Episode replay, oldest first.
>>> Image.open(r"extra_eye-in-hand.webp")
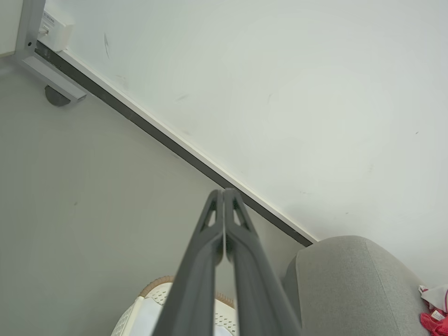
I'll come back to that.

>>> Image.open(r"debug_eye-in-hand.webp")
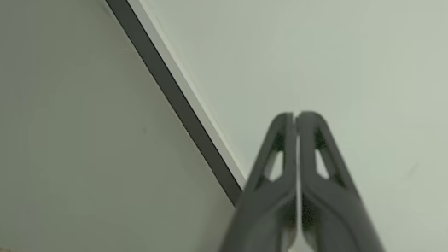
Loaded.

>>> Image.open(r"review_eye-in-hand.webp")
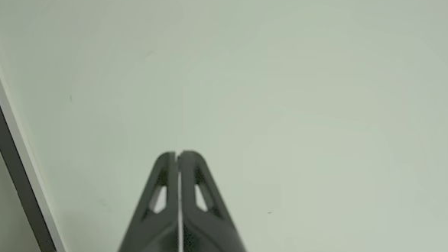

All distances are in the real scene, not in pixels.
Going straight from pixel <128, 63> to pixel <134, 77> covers 0.031 meters.
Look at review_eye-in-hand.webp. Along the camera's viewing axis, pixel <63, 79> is 0.714 meters out.
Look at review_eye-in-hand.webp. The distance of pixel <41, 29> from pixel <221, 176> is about 0.482 meters.
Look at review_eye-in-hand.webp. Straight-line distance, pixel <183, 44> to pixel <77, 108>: 0.260 meters.
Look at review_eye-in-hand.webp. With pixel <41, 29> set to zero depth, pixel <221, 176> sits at 0.166 meters.
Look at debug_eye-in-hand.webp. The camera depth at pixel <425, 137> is 0.781 meters.
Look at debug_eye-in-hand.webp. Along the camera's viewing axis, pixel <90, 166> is 0.690 meters out.
